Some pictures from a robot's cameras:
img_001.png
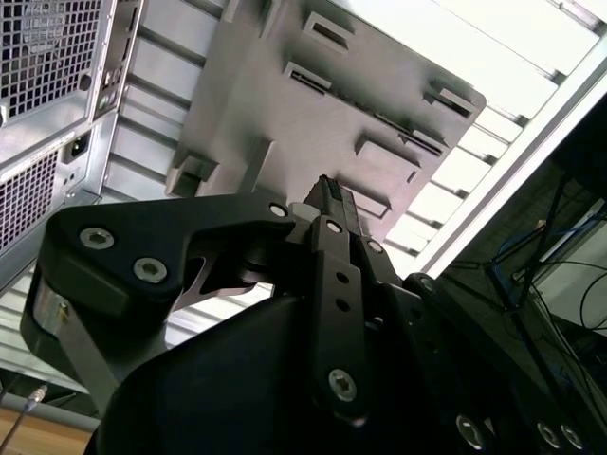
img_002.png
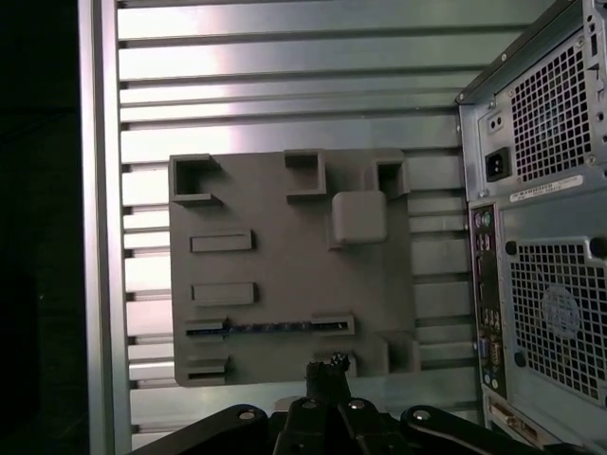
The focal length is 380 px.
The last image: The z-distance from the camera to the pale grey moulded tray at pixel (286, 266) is 13.3 inches.
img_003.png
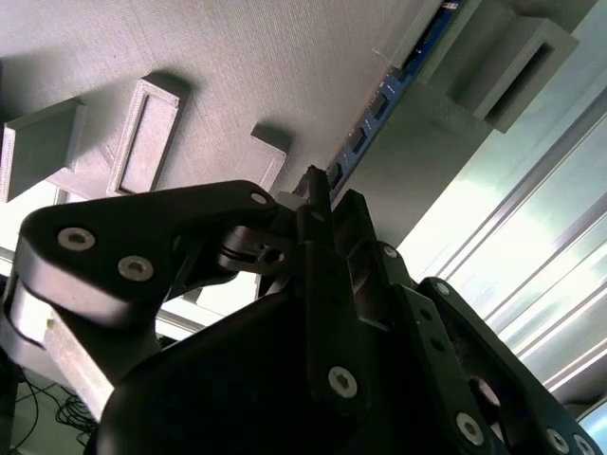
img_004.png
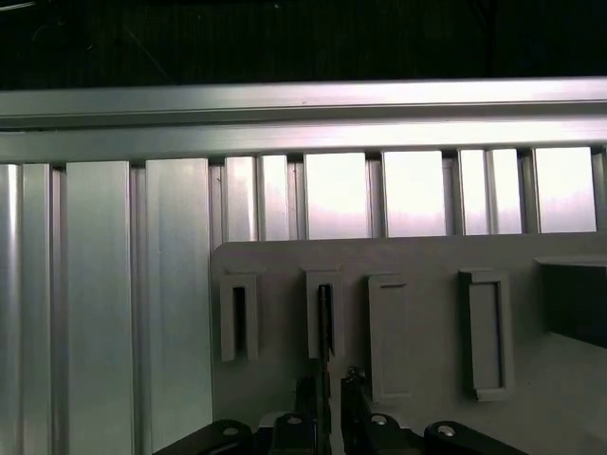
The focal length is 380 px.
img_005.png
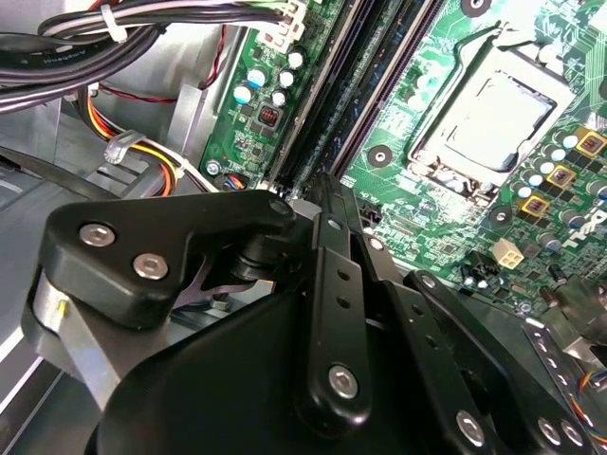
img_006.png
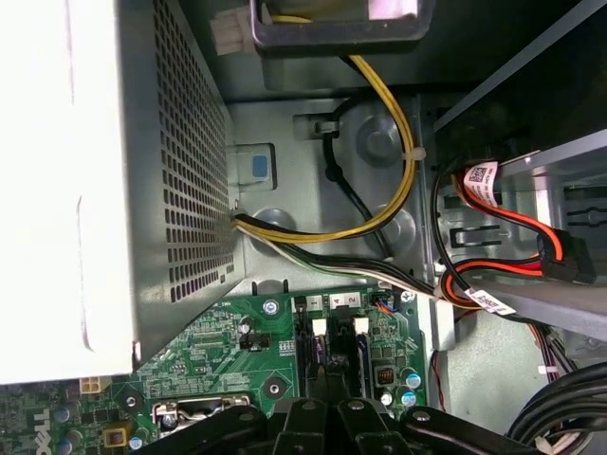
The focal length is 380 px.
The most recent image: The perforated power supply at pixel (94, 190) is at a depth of 2.3 inches.
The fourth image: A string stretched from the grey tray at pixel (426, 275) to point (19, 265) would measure 7.8 inches.
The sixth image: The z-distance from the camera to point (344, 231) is 6.9 inches.
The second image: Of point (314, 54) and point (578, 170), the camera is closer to point (578, 170).
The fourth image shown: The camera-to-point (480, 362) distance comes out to 6.8 inches.
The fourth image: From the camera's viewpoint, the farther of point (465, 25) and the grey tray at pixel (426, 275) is point (465, 25).
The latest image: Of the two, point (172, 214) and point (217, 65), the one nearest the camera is point (172, 214).
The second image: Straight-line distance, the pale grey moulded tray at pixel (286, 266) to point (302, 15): 9.5 inches.
